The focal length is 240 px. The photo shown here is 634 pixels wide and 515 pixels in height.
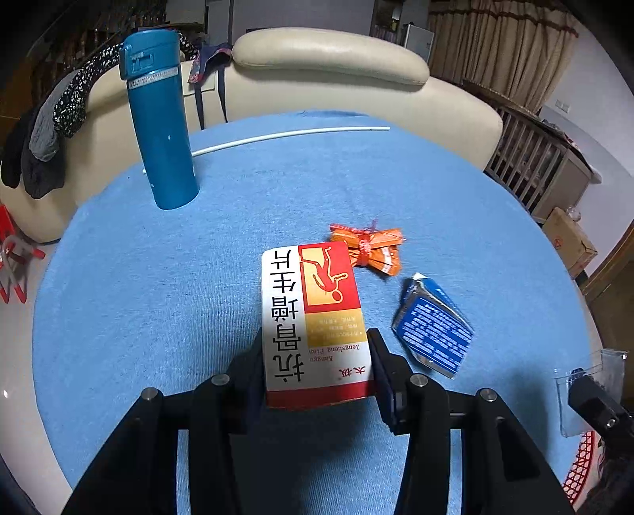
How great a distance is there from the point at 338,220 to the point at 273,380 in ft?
0.695

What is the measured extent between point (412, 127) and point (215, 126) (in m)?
0.528

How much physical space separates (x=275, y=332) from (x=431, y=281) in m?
0.162

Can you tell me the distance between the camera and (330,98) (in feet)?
1.676

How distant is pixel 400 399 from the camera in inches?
2.71

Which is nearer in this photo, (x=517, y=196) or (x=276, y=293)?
(x=276, y=293)

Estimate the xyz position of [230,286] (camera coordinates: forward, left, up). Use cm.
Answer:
(20.3, 7.5, -1.3)

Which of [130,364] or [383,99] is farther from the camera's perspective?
[383,99]

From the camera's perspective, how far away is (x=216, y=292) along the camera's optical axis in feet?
0.647

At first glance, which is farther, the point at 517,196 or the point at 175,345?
the point at 517,196

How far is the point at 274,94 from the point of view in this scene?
1.604ft

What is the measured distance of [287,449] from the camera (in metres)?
0.129

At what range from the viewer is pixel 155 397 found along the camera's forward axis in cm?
6.2

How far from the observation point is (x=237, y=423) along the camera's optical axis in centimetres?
6.4

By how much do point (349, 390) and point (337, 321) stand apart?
3.0cm

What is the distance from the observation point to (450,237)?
278 mm

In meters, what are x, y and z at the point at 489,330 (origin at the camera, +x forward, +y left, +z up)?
(0.198, -0.177, -0.060)
